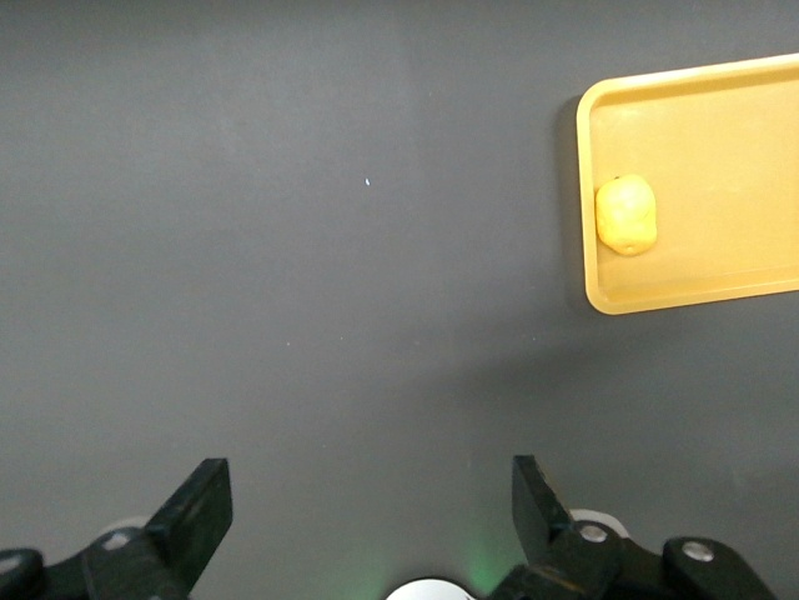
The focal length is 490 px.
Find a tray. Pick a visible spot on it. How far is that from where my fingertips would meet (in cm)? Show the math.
Where the fingertips would meet: pixel (373, 488), depth ≈ 16.4 cm
Tray: pixel (708, 134), depth ≈ 56.4 cm
Forward = object depth - fingertip depth = 56.4 - 16.4 = 40.0 cm
Right of the fingertips ≈ 36.9 cm
Down from the fingertips ≈ -26.3 cm
Straight-line distance = √(forward² + right² + down²) = √(40.0² + 36.9² + (-26.3)²) = 60.4 cm
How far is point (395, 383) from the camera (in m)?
0.625
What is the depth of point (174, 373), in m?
0.616
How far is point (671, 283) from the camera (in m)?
0.601
